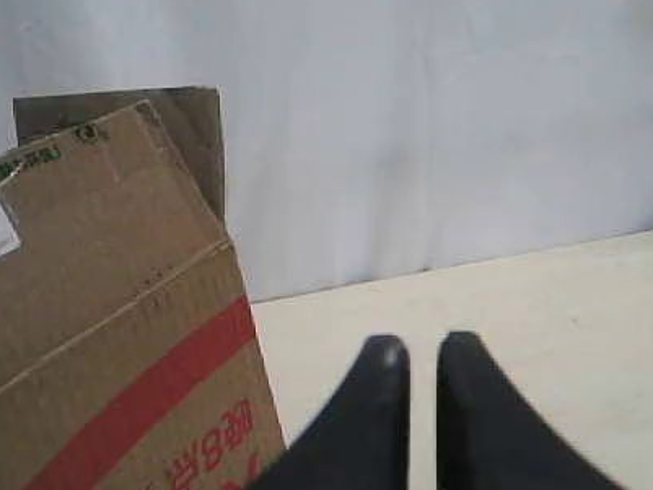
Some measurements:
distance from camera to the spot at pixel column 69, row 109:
37.7 centimetres
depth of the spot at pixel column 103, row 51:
62.2 centimetres
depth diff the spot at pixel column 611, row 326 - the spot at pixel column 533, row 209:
-13.2 centimetres
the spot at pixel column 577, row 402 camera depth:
50.8 centimetres
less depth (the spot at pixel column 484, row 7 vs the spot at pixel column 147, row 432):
the spot at pixel column 147, row 432
